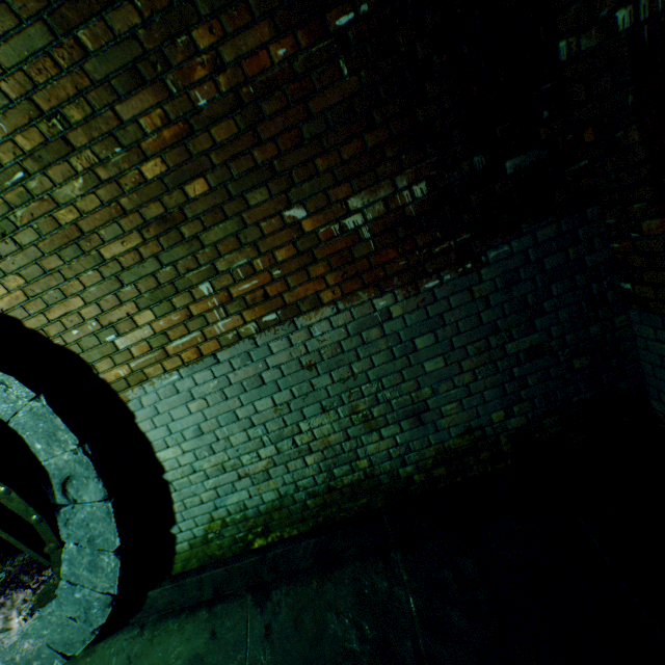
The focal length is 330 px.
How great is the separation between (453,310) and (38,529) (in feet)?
11.0

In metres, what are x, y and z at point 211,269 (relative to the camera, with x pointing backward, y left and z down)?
(-2.20, 0.80, -0.42)

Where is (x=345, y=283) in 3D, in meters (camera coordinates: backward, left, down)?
(-2.21, -0.09, -0.33)

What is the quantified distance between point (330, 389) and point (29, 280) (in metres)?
2.14

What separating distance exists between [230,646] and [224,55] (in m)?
3.84

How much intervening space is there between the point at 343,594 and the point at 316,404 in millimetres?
1401

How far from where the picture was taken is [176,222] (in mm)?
2082

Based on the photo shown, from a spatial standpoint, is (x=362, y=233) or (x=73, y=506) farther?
(x=73, y=506)

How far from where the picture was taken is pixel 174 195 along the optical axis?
2.01m

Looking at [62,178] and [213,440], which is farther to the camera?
[213,440]

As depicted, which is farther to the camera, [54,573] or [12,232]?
[54,573]

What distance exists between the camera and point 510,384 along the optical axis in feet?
7.70

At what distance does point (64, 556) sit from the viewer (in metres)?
2.54

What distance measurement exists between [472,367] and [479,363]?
0.06m

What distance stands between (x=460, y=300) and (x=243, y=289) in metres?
1.46

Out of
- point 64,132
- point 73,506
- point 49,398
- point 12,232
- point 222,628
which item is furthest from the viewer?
point 222,628

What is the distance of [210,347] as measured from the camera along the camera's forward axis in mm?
2369

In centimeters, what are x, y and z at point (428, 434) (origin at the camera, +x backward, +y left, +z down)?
(-247, -71, 76)

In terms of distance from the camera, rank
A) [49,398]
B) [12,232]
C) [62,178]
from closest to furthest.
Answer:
[62,178], [12,232], [49,398]

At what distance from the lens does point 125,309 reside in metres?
2.29

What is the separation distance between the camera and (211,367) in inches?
95.0

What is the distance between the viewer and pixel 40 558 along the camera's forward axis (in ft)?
8.71

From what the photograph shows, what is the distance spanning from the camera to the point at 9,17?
1447mm
